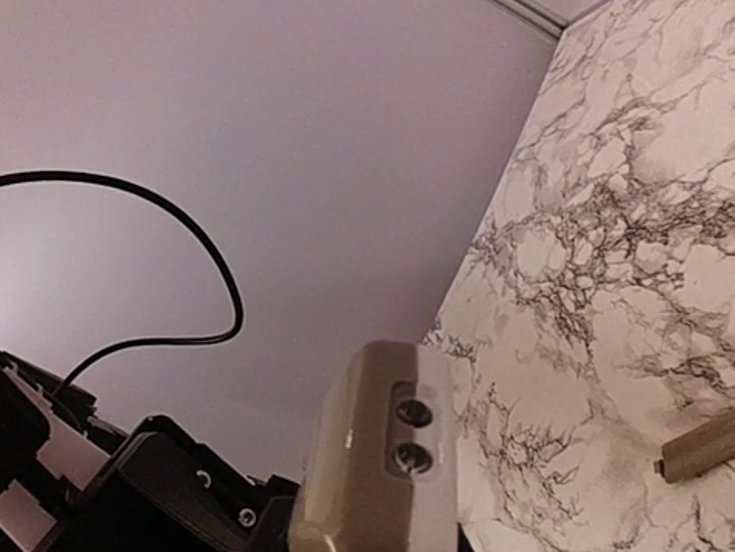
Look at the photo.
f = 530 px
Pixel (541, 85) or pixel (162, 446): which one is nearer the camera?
Pixel (162, 446).
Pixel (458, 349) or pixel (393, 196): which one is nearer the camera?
Pixel (458, 349).
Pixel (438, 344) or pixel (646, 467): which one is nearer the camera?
Pixel (646, 467).
